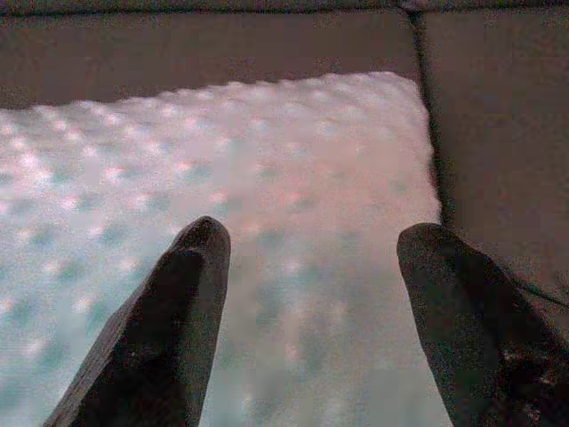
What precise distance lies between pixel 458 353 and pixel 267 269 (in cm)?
6.4

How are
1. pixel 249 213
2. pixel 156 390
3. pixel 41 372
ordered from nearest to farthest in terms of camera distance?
pixel 156 390 → pixel 41 372 → pixel 249 213

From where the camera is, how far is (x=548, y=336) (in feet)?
0.195

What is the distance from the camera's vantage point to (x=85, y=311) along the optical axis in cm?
10.9

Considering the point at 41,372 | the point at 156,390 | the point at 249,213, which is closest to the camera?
the point at 156,390

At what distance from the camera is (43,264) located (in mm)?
113

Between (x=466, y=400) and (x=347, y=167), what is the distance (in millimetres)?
101

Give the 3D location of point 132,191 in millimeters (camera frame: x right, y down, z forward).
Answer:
(-55, -7, 130)

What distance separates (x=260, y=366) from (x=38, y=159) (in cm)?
11.2

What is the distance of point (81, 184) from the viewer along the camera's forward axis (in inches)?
5.15

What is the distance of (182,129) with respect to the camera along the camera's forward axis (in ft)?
0.500

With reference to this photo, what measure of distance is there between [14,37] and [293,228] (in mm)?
374

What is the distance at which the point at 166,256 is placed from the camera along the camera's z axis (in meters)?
0.076

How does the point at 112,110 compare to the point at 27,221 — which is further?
the point at 112,110

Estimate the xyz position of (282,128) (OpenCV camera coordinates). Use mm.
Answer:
(-1, -36, 161)

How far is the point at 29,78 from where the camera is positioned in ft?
1.041

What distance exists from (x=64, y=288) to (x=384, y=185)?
12.6 cm

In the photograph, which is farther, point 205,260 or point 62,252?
point 62,252

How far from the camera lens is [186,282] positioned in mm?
68

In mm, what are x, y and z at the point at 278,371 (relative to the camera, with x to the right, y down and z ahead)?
(-1, 47, 106)

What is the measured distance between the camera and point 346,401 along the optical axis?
0.346ft

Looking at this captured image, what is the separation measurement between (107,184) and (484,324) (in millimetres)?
125

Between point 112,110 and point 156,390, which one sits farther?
point 112,110
